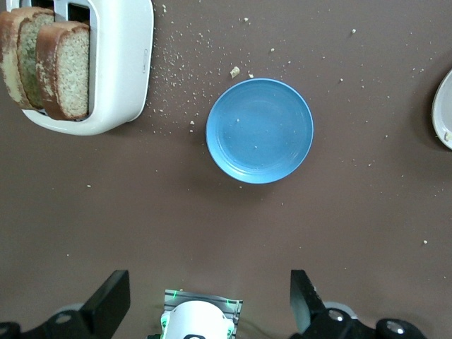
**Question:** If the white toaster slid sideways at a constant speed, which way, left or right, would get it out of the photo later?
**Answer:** right

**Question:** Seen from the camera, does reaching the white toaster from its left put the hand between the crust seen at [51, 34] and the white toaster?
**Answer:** yes

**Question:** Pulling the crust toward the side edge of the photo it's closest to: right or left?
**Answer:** left

